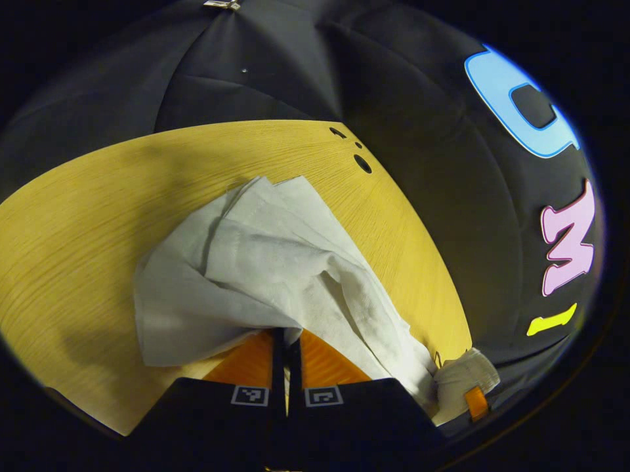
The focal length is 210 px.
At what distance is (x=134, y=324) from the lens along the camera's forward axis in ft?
0.247

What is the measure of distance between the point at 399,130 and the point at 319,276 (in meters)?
0.476

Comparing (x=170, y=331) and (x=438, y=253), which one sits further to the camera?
(x=438, y=253)

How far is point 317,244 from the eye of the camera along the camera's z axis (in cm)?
19.4

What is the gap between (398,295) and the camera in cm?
27.9

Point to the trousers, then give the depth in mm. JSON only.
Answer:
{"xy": [268, 262], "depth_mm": 147}

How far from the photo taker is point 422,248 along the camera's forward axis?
0.455 metres

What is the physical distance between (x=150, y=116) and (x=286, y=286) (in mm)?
551

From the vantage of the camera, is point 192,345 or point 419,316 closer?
point 192,345

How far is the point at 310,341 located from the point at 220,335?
2.11 inches

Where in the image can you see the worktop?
(77, 236)

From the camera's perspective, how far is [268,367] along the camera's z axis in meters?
0.075

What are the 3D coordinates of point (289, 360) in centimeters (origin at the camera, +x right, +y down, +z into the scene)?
(-1.1, 7.3, 9.0)

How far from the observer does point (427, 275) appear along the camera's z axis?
1.327 feet

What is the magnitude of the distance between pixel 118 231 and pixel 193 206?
0.199 ft

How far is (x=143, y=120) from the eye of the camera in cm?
30.4

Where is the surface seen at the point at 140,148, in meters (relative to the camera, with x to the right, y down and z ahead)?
(-0.142, -0.086, 0.115)

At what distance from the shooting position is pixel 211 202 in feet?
0.463

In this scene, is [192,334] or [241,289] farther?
[241,289]
